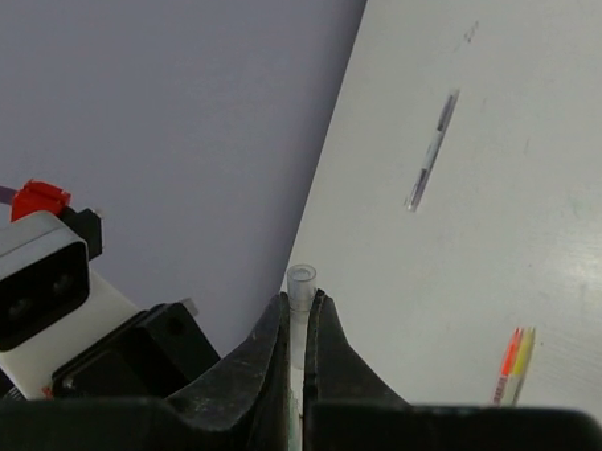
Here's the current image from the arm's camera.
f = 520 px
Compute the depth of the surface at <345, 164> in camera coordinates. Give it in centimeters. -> 77.0 centimeters.
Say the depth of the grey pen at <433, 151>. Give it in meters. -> 0.627 meters.
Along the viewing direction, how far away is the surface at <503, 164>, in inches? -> 21.1 inches.
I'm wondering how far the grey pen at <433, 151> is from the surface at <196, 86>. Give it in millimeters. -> 355 millimeters.
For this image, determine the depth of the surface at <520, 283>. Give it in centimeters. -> 48.2 centimeters.
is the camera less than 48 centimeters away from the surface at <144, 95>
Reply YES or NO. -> NO.
